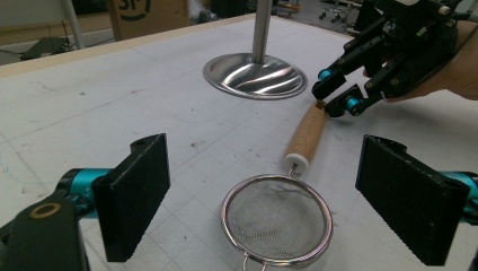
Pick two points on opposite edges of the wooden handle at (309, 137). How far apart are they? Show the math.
Physical span ~ 2.4 cm
Opposite edges: (295, 131), (319, 141)
Span in pixels = sqrt((319 - 295)**2 + (141 - 131)**2) = 26 px
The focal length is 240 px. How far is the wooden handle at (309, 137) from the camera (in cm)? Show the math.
Distance from the camera = focal length * physical span / span in pixels = 240 * 2.4 / 26 = 22.2 cm
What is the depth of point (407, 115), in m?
0.306
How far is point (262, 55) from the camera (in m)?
0.337
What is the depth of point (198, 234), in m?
0.155
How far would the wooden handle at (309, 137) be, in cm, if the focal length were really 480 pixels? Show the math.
Distance from the camera = focal length * physical span / span in pixels = 480 * 2.4 / 26 = 44.3 cm
